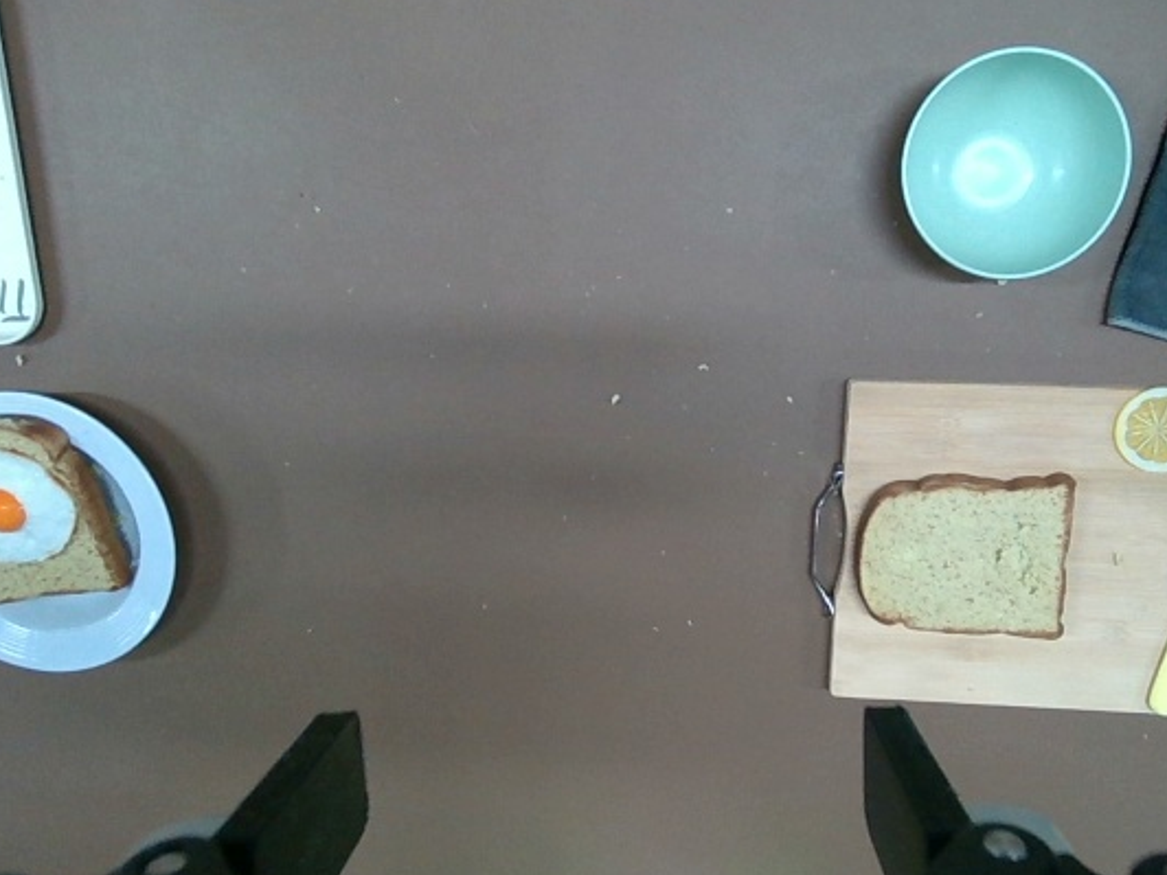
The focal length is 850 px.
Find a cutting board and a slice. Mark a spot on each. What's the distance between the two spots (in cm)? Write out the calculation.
Cutting board: at (909, 430), depth ≈ 58.1 cm
Slice: at (961, 553), depth ≈ 59.7 cm
Gap across the image ≈ 9.7 cm
Depth gap = 59.7 - 58.1 = 1.6 cm
Total distance = sqrt(gap across the image^2 + depth gap^2) = sqrt(9.7^2 + 1.6^2) = 9.8 cm
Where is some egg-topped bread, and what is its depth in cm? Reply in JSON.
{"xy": [40, 520], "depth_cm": 61.7}
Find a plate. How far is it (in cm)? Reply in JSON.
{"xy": [55, 634], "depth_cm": 65.6}
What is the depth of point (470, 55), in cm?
56.3
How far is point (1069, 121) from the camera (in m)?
0.52
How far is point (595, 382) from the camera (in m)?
0.60
